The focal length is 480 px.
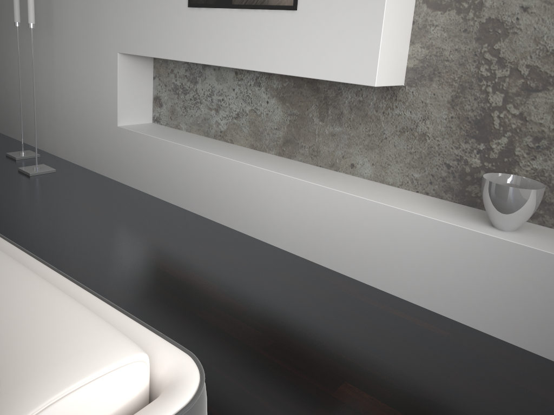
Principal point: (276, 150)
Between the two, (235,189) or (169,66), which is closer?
(235,189)

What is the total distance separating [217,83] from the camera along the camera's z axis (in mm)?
2950

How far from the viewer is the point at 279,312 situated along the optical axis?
1.85 metres

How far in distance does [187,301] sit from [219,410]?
0.59 meters

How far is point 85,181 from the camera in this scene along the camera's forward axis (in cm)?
322

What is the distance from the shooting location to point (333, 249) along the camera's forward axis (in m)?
2.21

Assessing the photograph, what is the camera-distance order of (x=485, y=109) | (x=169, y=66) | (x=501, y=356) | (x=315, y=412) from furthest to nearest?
(x=169, y=66) → (x=485, y=109) → (x=501, y=356) → (x=315, y=412)

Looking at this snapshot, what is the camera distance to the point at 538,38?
1.83 meters

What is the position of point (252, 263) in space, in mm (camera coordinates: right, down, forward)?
(-116, 531, 2236)

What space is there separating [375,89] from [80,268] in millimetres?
1561

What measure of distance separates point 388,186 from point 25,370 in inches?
78.5

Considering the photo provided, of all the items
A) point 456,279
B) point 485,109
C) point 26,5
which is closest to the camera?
point 456,279

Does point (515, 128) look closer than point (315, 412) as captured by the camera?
No

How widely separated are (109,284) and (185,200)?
3.07 feet

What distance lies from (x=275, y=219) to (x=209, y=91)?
1021 millimetres

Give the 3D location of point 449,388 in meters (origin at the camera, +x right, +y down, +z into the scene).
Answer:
(0.54, 0.75, 1.50)

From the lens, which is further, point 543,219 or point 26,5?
point 26,5

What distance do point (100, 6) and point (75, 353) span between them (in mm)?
3054

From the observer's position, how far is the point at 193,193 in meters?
2.79

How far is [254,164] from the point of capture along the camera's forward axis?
2.49 metres

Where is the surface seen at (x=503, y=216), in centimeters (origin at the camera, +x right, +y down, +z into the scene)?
(84, 25, 177)

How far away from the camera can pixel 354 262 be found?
2.15m

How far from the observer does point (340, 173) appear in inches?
96.7
